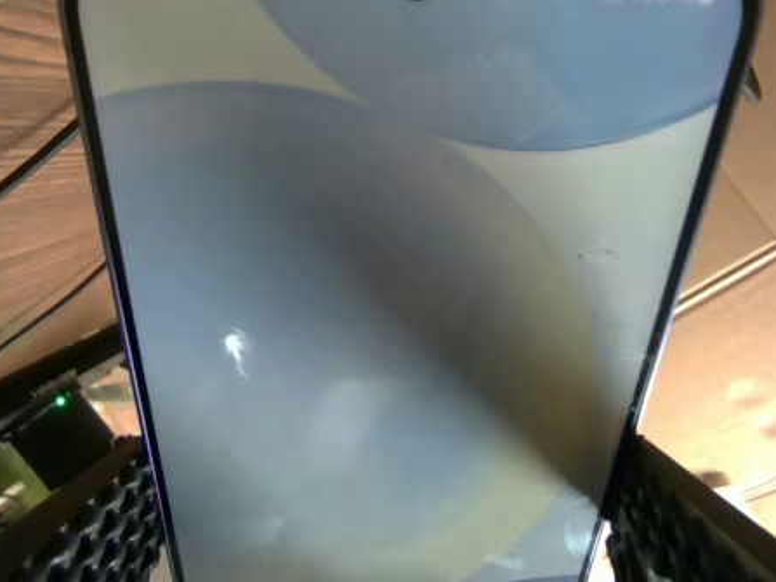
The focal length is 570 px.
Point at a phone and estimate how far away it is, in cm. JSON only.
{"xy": [407, 138], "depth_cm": 6.7}
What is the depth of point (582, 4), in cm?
6.1
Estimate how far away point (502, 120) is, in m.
0.066
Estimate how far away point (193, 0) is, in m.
0.061
